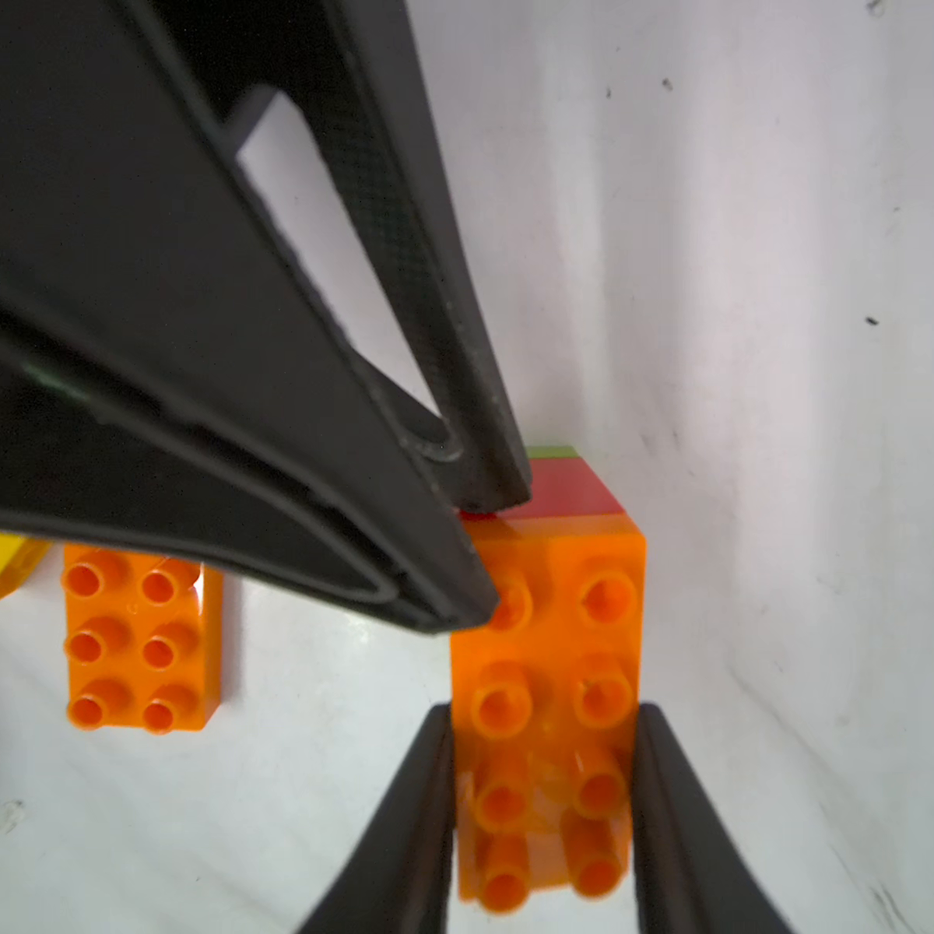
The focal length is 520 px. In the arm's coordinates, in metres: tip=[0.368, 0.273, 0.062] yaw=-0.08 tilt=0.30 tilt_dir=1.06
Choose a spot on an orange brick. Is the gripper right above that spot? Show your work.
Orange brick: pixel (552, 647)
Spot straight below the gripper: (544, 745)
Offset right in the image: about -0.001 m
Offset up in the image: about 0.024 m
Image right, in the arm's axes = (cos(yaw), sin(yaw)) = (cos(-0.08), sin(-0.08)) = (0.997, -0.080)
Image up, in the arm's axes = (-sin(yaw), cos(yaw)) = (0.080, 0.997)
Move = offset right * image right + offset up * image up = -0.001 * (0.997, -0.080) + 0.024 * (0.080, 0.997) = (0.001, 0.024) m
Goal = tip + move = (0.368, 0.273) + (0.001, 0.024) = (0.369, 0.297) m
Distance to move = sqrt(0.001^2 + 0.024^2) = 0.024 m
Lined up (within 0.02 m)? 0.024 >= 0.02, so no
